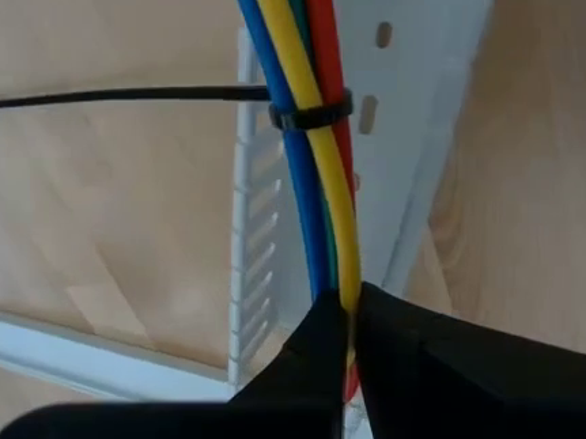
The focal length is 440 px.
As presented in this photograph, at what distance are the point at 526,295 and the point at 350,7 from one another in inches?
4.44

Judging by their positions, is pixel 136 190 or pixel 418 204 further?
pixel 136 190

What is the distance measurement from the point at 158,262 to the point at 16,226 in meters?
0.091

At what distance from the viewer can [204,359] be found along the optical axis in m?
0.242

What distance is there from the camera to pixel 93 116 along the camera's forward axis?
0.186 meters

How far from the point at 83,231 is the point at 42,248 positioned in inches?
1.52

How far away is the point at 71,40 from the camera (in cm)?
17.1

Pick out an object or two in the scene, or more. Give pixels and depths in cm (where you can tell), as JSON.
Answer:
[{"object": "cables", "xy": [310, 161]}, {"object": "white slotted channel", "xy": [419, 133], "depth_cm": 13.6}]

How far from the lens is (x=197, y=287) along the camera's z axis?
21.4cm

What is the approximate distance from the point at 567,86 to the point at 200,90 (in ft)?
0.384

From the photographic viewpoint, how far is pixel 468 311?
0.162 m

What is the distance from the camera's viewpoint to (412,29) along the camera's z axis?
12.3cm

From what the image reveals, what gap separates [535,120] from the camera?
124mm

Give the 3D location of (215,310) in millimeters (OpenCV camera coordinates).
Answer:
(-38, 45, 217)

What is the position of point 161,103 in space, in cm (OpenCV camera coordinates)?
(-5.0, -4.4, 17.0)

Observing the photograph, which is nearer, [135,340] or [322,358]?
[322,358]

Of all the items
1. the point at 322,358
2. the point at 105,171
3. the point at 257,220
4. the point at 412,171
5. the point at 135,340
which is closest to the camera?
the point at 322,358

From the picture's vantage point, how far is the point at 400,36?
12.5 centimetres
